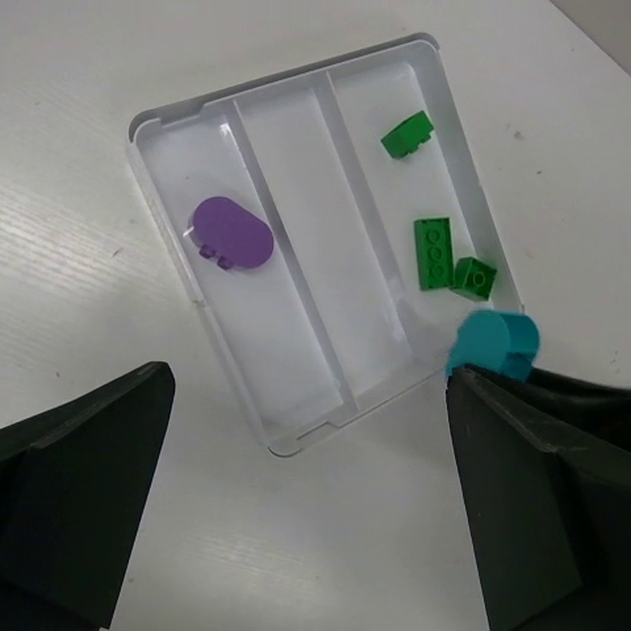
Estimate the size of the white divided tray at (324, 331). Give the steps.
Actual size: about 27.1 cm
Edges: (275, 77), (381, 402)
Size in the image = sqrt((381 - 275)^2 + (402 - 77)^2) = 342 px
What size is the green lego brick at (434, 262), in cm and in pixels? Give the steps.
Actual size: about 6.4 cm
Edges: (431, 218), (437, 289)
Size in the image = sqrt((437 - 431)^2 + (289 - 218)^2) = 71 px
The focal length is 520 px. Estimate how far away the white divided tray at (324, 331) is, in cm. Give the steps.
Depth = focal length * actual size / size in the image = 520 * 27.1 / 342 = 41.2 cm
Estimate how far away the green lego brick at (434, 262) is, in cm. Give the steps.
Depth = focal length * actual size / size in the image = 520 * 6.4 / 71 = 46.9 cm
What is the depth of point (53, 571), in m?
0.089
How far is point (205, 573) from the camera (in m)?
0.418
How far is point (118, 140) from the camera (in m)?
0.379
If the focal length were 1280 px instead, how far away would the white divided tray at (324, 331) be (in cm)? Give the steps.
Depth = focal length * actual size / size in the image = 1280 * 27.1 / 342 = 101.4 cm
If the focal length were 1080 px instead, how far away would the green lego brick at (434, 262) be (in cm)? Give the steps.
Depth = focal length * actual size / size in the image = 1080 * 6.4 / 71 = 97.4 cm
